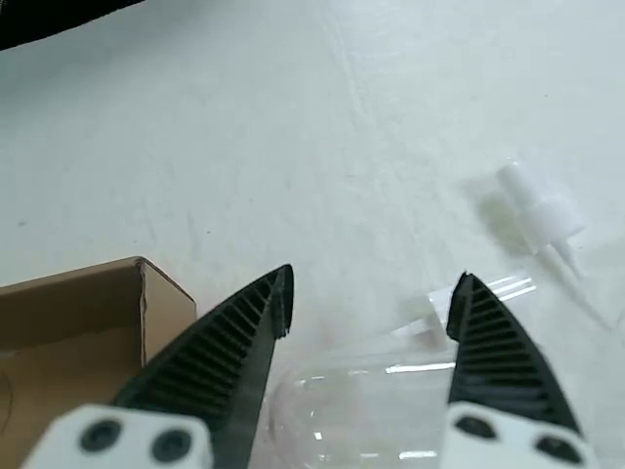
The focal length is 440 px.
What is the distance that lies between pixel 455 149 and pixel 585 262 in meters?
0.087

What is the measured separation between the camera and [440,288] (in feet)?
0.675

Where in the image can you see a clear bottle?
(360, 396)

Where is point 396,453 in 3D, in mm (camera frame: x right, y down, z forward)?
(30, 86, 174)

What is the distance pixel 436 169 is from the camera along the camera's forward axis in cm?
24.1

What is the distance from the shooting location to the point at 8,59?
14.53 inches

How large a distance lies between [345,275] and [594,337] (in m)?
0.110

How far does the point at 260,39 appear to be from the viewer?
323 mm

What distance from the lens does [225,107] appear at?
292 mm

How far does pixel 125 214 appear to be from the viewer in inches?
10.23

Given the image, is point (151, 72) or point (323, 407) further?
point (151, 72)

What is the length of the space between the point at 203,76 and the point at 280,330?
23.8 centimetres

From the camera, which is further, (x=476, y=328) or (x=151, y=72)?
(x=151, y=72)

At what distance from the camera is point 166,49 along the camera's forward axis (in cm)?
33.6

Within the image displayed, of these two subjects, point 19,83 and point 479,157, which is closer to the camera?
point 479,157

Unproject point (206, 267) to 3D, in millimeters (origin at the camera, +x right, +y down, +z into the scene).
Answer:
(-60, 17, 232)

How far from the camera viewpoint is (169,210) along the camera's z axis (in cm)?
25.6

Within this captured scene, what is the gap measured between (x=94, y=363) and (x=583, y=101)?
29.4cm
